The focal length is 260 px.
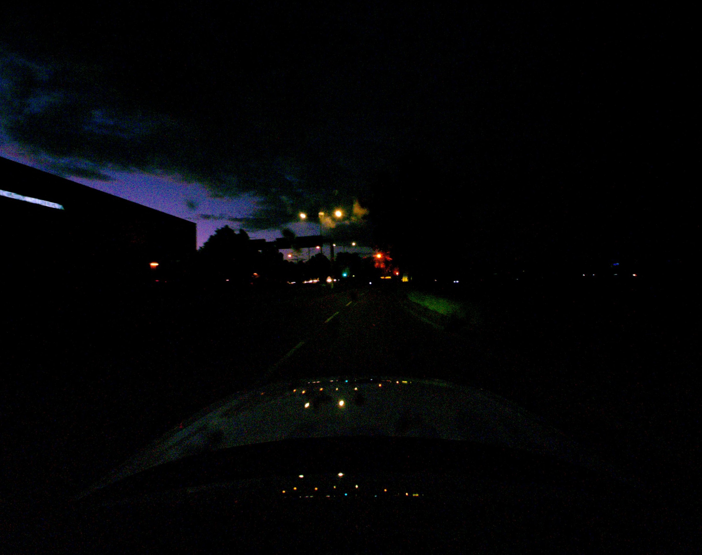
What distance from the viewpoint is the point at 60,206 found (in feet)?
113

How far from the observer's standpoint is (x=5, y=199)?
29.1 meters

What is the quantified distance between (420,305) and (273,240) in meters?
30.1

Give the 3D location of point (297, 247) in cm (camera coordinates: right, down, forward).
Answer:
(-854, -405, 3820)

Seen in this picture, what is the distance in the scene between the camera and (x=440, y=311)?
9405 mm

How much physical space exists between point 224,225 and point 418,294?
185ft

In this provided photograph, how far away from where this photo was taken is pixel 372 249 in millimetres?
34188

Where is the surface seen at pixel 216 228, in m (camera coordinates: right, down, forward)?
(-30.17, -10.09, 56.83)

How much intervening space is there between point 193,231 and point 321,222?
47757mm

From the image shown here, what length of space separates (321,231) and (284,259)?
47.9 m

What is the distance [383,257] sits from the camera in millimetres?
33241

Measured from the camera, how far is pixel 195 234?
61.7 metres

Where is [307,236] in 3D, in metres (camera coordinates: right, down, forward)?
(-6.98, -5.60, 38.14)

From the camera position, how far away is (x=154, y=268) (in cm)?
4281

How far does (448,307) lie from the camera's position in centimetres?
864

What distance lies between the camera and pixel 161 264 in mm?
52044
